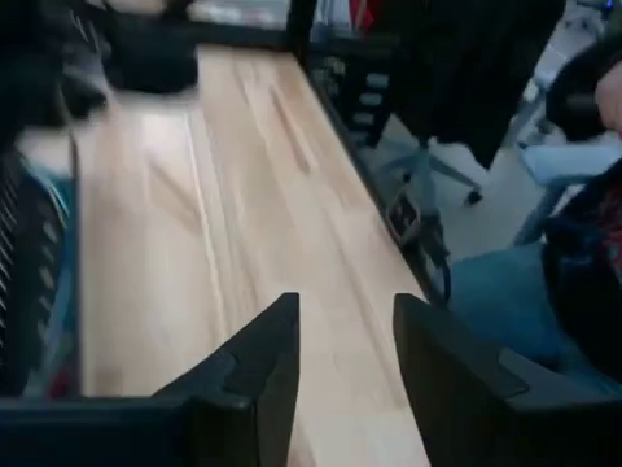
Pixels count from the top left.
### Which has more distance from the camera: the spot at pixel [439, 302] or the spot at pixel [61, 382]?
The spot at pixel [439, 302]

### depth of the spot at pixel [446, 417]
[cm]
Approximately 7.5 centimetres

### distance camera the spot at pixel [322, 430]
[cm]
Approximately 31.1 centimetres

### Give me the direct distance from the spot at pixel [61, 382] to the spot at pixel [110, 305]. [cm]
Approximately 6.7 centimetres

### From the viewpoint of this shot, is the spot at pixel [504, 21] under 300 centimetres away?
Yep

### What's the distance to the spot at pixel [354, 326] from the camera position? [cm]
Approximately 38.2 centimetres

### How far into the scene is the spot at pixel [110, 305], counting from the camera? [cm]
Approximately 33.5 centimetres

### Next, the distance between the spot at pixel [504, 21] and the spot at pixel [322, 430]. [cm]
Approximately 139.0 centimetres

